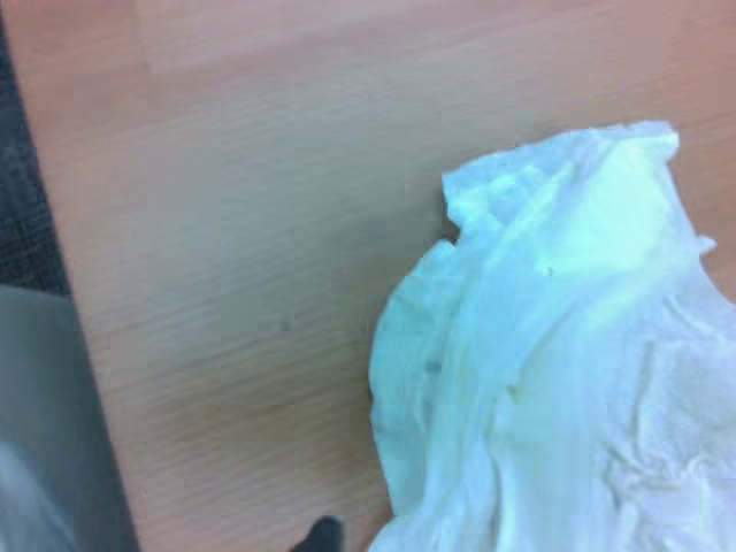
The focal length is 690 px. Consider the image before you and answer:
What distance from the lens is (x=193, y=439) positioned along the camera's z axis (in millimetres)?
258

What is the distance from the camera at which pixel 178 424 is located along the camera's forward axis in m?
0.26

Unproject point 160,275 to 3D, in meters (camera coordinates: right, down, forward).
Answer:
(-0.083, -0.002, 0.263)

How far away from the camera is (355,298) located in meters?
0.27

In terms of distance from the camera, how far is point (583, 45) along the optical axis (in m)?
0.28

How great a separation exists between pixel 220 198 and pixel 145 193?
2.8cm

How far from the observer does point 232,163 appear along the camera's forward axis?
0.27 meters

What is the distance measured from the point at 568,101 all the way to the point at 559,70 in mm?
13

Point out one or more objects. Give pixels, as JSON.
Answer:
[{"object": "tissue", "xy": [564, 358]}]

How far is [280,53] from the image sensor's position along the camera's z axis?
0.28 m

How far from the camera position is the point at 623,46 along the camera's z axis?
28.6 cm

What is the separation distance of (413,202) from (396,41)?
2.59 inches

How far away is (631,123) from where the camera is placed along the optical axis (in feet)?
0.94

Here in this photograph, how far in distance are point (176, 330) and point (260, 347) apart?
32 mm

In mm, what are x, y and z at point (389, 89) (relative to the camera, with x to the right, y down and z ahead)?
(5, -77, 278)
